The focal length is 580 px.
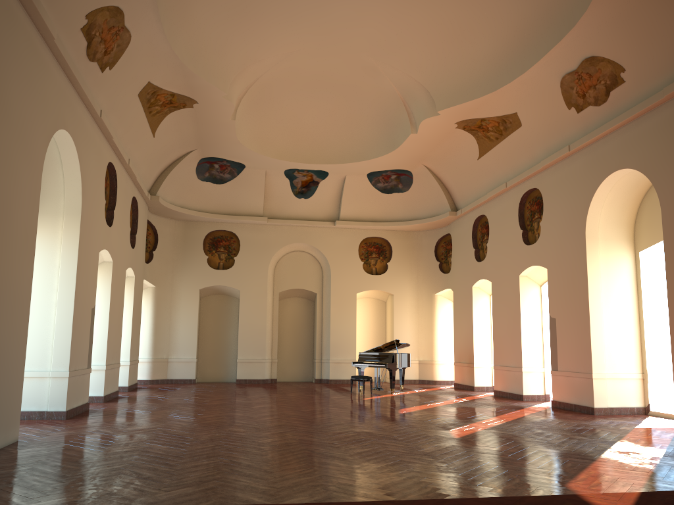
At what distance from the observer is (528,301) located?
1438cm

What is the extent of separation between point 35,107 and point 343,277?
13.3 m

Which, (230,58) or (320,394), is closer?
(230,58)

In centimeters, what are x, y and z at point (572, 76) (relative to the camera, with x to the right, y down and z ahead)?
(452, -349, 1121)

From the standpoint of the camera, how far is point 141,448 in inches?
279

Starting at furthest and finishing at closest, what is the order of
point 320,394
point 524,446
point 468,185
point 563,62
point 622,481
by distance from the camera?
1. point 468,185
2. point 320,394
3. point 563,62
4. point 524,446
5. point 622,481

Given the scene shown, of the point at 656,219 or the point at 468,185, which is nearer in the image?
the point at 656,219

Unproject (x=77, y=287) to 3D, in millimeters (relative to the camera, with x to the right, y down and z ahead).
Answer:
(-4473, 495, 10055)

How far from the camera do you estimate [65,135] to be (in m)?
9.33

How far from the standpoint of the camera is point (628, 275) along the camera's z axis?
11.8 metres

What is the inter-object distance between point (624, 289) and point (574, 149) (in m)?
3.02

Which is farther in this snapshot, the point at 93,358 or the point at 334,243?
the point at 334,243

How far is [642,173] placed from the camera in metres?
11.1

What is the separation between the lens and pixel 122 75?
1089 cm

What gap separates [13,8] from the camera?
6861 millimetres

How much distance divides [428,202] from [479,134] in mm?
4595

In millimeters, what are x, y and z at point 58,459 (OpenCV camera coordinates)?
(-3021, 2193, 6342)

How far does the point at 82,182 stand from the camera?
10141 millimetres

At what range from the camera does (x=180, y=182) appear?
17.8 metres

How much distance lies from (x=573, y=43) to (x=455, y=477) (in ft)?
27.3

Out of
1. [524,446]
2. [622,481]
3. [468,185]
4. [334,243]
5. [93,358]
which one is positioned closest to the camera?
[622,481]

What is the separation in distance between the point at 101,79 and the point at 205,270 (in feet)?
31.5

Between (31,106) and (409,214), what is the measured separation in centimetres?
1386
